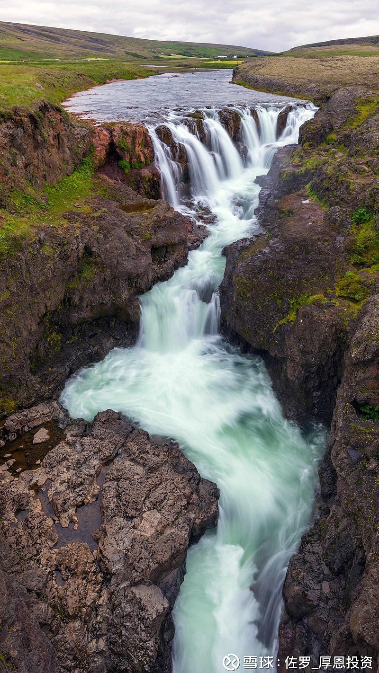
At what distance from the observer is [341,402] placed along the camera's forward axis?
10070 millimetres

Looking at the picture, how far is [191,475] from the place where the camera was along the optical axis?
10477 mm

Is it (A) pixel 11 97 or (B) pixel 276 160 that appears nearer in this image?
(A) pixel 11 97

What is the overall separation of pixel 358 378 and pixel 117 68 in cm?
6624

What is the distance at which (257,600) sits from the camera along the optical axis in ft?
29.6

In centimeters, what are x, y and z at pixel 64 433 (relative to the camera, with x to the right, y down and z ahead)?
(-393, 306, 1181)

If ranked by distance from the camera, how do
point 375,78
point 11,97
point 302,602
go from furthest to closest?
1. point 375,78
2. point 11,97
3. point 302,602

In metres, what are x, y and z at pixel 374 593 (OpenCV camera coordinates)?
(3.15, 4.37, 6.40)

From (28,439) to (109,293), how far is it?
6314 mm

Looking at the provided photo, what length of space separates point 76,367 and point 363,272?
11128mm

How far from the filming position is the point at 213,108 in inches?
1177

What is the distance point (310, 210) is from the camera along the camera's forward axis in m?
16.8

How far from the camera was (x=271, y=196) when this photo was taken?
21.2 meters

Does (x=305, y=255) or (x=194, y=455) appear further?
(x=305, y=255)

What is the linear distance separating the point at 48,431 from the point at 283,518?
747 cm

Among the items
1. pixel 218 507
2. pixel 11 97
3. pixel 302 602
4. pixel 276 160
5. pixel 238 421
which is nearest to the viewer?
pixel 302 602

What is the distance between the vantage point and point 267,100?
37.7 meters

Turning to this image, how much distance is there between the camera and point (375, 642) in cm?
604

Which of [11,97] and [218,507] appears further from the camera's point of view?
[11,97]

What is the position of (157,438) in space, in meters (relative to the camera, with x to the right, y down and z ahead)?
(-1.00, 3.24, 11.90)

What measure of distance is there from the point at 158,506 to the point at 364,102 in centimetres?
2797

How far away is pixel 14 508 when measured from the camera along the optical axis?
9344 millimetres

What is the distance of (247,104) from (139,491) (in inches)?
1363
